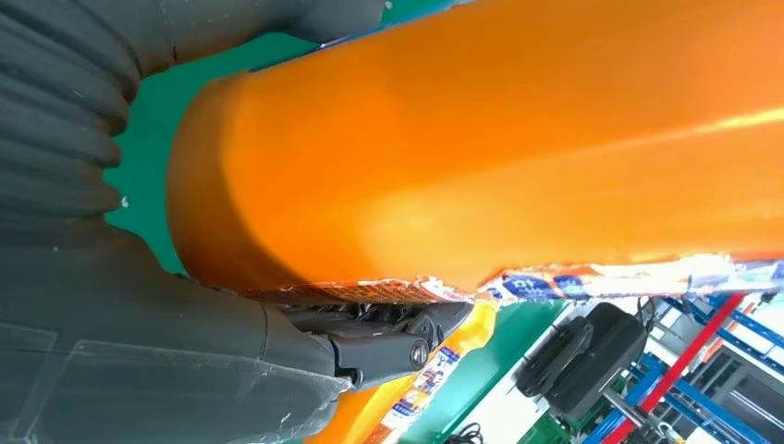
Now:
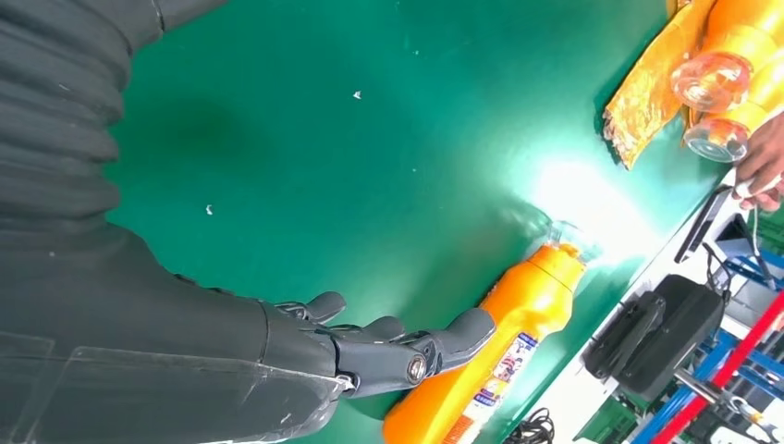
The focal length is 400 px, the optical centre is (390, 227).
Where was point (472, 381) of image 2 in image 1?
[392, 392]
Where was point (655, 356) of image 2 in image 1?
[582, 378]
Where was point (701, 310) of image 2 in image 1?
[626, 337]
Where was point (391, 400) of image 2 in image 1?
hidden
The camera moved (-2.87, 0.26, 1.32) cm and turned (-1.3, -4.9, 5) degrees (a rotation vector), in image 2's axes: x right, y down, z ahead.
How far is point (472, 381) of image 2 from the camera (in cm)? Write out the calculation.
Same point in image 1: (392, 392)
Lens distortion: small
Without the rotation = (392, 392) rotated by (1.3, 4.9, -5) degrees = (440, 380)
Parallax in x = 440 - 472 = -32 px
Pixels from centre = 440 - 390 = 50 px
Depth = (focal length × move right - pixels from centre × move ahead) / parallax = (400 × (-2.87) - 50 × 1.32) / (-32) = (-1148 - 66) / (-32) = -1214 / (-32) = 37.9 cm
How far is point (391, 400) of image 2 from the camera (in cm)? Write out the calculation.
Same point in image 1: hidden, so can't triangulate
Depth ≈ 42.2 cm
